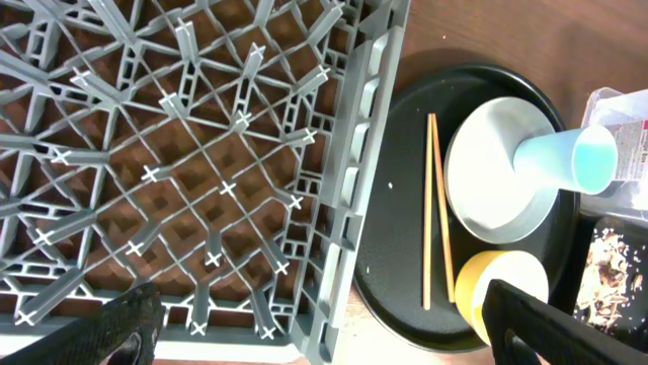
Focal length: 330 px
Taking depth into account, the spot at (85, 52) and the spot at (140, 101) are 5cm apart.
Taking depth into account, the spot at (33, 227) and the spot at (492, 157) are 49cm apart.
Taking depth into account, the spot at (195, 110) and the spot at (320, 313) are 23cm apart.
From where the picture was taken, the spot at (492, 157) is about 43cm away.
Along the camera's viewing axis, the spot at (195, 110) is 31cm out.
The estimated depth of the spot at (140, 101) from the camera is 29cm.
The range from the camera to the spot at (95, 279) is 29cm.
Along the camera's viewing axis, the spot at (85, 52) is 27cm out.
